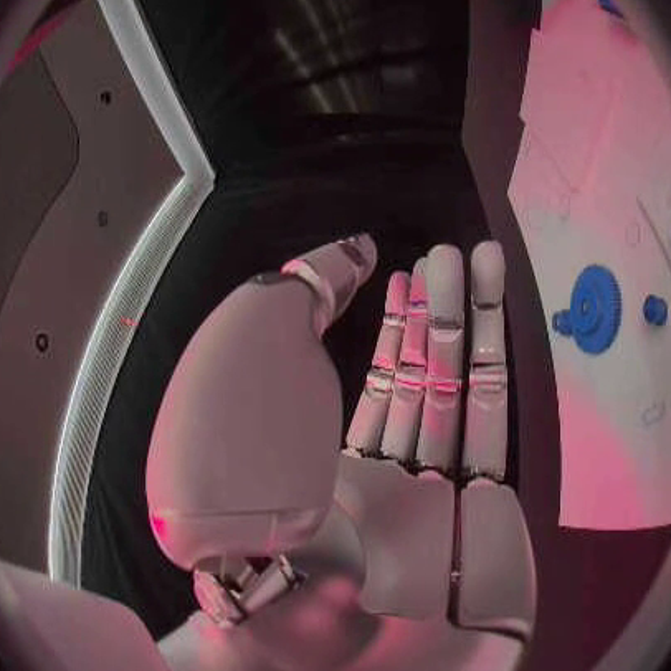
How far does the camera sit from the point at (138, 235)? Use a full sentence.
From where the picture was taken, the point at (138, 235) is about 39.5 in away.
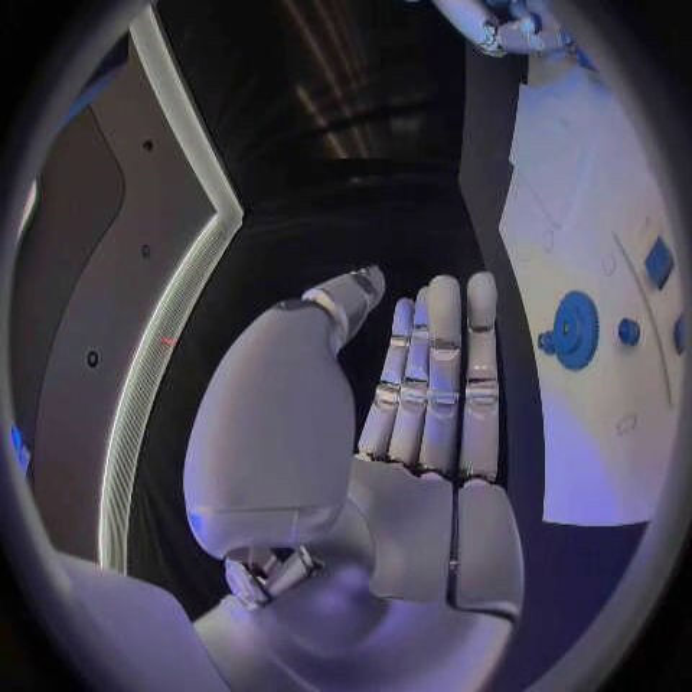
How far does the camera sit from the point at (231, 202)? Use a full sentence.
From where the picture was taken, the point at (231, 202) is about 48.7 in away.
